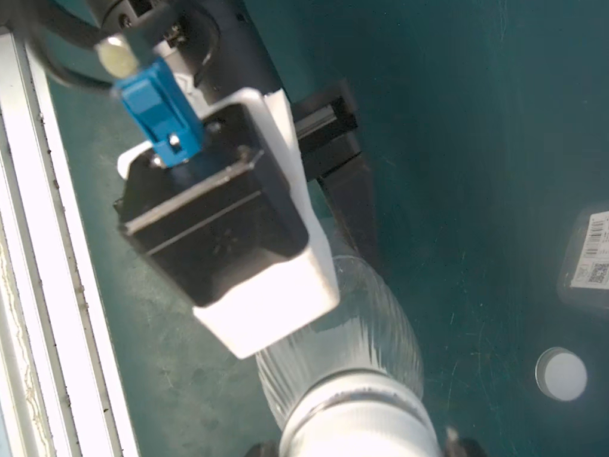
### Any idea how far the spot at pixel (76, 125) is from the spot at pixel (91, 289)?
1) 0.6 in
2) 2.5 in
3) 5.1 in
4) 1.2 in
3)

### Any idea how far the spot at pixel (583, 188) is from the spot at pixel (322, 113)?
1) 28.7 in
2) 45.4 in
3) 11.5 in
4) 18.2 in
3)

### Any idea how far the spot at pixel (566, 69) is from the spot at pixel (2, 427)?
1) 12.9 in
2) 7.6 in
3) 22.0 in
3)

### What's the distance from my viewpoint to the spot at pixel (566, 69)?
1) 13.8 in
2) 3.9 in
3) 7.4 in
1)

